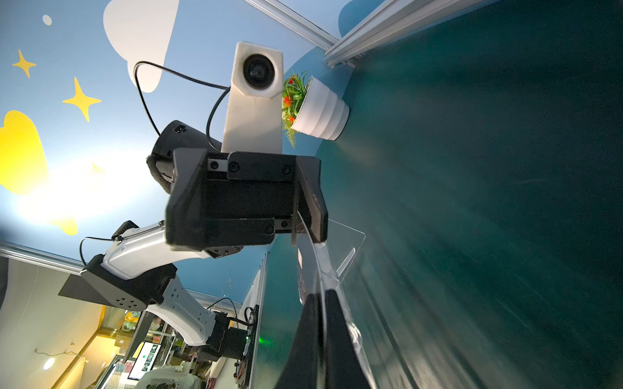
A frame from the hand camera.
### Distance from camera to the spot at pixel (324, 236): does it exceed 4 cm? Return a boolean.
True

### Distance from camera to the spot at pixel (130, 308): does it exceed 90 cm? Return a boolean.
False

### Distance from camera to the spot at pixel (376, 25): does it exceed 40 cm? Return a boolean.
False

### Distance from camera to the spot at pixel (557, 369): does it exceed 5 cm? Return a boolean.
True

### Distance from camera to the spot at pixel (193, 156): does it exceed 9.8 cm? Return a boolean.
True

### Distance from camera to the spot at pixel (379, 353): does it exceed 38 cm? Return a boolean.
False

